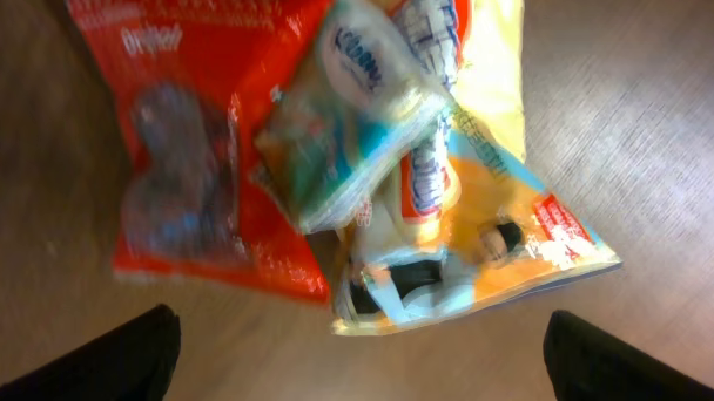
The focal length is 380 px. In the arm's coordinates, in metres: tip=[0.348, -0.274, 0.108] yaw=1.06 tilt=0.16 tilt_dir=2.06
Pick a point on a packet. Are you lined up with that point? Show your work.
Packet: at (362, 107)
Spot straight below the gripper: (347, 225)
Offset right in the picture ~ 0.003 m
Offset up in the picture ~ 0.051 m
Picture right, in the arm's axes = (cos(yaw), sin(yaw)) = (cos(1.06), sin(1.06)) = (0.489, 0.872)
Picture up, in the arm's axes = (-sin(yaw), cos(yaw)) = (-0.872, 0.489)
Move = offset right * picture right + offset up * picture up = 0.003 * (0.489, 0.872) + 0.051 * (-0.872, 0.489) = (-0.043, 0.028) m
Goal = tip + move = (0.348, -0.274) + (-0.043, 0.028) = (0.305, -0.246) m
Length of the move = sqrt((-0.043)**2 + 0.028**2) = 0.051 m
Lined up (within 0.02 m)? 0.051 >= 0.02, so no
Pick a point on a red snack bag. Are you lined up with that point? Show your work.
Red snack bag: at (197, 53)
Spot straight below the gripper: (347, 225)
Offset right in the picture ~ -0.047 m
Offset up in the picture ~ 0.067 m
Picture right, in the arm's axes = (cos(yaw), sin(yaw)) = (cos(1.06), sin(1.06)) = (0.489, 0.872)
Picture up, in the arm's axes = (-sin(yaw), cos(yaw)) = (-0.872, 0.489)
Move = offset right * picture right + offset up * picture up = -0.047 * (0.489, 0.872) + 0.067 * (-0.872, 0.489) = (-0.081, -0.008) m
Goal = tip + move = (0.348, -0.274) + (-0.081, -0.008) = (0.267, -0.282) m
Length of the move = sqrt((-0.081)**2 + (-0.008)**2) = 0.081 m
Lined up (within 0.02 m)? 0.081 >= 0.02, so no
